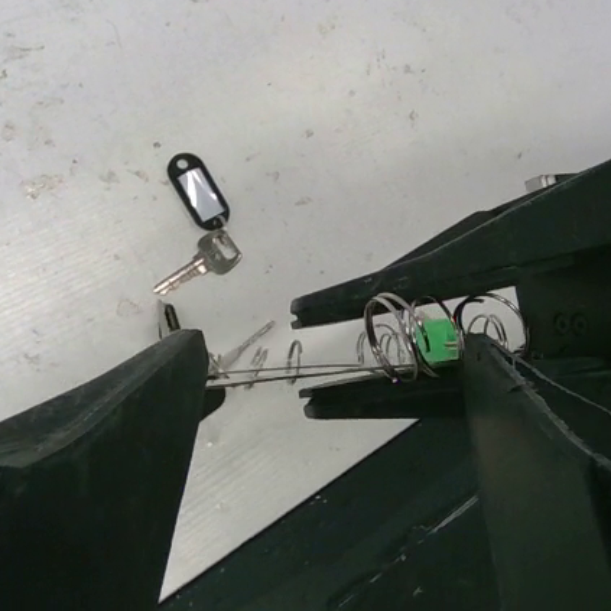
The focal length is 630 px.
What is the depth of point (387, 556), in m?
0.377
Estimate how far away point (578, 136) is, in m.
0.482
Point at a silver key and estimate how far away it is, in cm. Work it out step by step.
Pixel: (215, 257)
Edges: (155, 294), (233, 242)
Apparent span = √((233 - 155)² + (294 - 242)²) = 94 px
Physical span ≈ 5.3 cm
Depth = focal length × physical span / apparent span = 630 × 5.3 / 94 = 35.5 cm
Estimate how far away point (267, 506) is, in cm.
35.6
